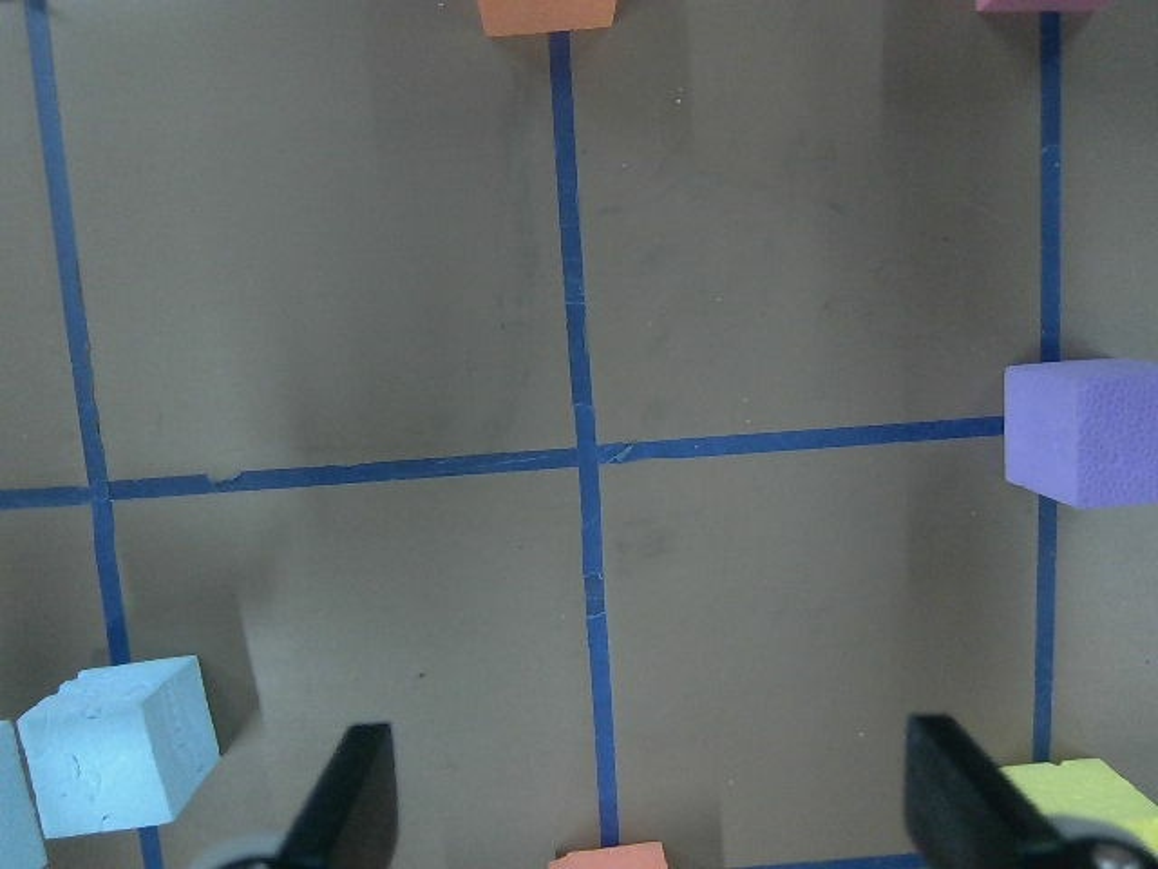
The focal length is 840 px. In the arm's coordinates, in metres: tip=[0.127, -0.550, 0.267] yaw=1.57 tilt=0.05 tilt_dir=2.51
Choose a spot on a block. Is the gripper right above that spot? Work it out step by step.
Block: at (122, 743)
Where the gripper would land: (592, 510)
Offset right in the image ≈ -0.214 m
Offset up in the image ≈ -0.088 m
Image right, in the arm's axes = (cos(yaw), sin(yaw)) = (cos(1.57), sin(1.57)) = (0.001, 1.000)
Image up, in the arm's axes = (-sin(yaw), cos(yaw)) = (-1.000, 0.001)
Move = offset right × image right + offset up × image up = -0.214 × (0.001, 1.000) + (-0.088) × (-1.000, 0.001) = (0.088, -0.214) m
Goal = tip + move = (0.127, -0.550) + (0.088, -0.214) = (0.215, -0.764) m
Distance to move = √(0.088² + (-0.214)²) = 0.231 m
Lined up (within 0.02 m)? 0.231 ≥ 0.02, so no
